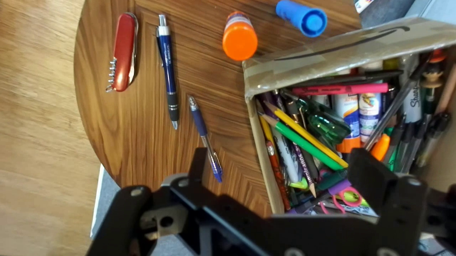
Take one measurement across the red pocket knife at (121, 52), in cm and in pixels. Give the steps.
Actual span ≈ 2.4 cm
Endpoints: (113, 51), (135, 54)
Apparent span = √((135 - 113)² + (54 - 51)²) = 22 px
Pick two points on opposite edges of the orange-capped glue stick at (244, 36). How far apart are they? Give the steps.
Actual span ≈ 2.6 cm
Endpoints: (223, 33), (257, 39)
Apparent span = √((257 - 223)² + (39 - 33)²) = 35 px
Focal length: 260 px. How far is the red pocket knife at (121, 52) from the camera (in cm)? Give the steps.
Depth = focal length × actual span / apparent span = 260 × 2.4 / 22 = 28.4 cm
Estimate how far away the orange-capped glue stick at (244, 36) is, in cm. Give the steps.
Depth = focal length × actual span / apparent span = 260 × 2.6 / 35 = 19.3 cm
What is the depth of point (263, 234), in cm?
7.6
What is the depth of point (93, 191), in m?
1.728
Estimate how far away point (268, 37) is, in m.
0.293
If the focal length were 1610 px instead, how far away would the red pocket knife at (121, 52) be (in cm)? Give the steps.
Depth = focal length × actual span / apparent span = 1610 × 2.4 / 22 = 175.6 cm
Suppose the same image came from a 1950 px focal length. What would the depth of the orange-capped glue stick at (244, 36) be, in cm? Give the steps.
Depth = focal length × actual span / apparent span = 1950 × 2.6 / 35 = 144.9 cm
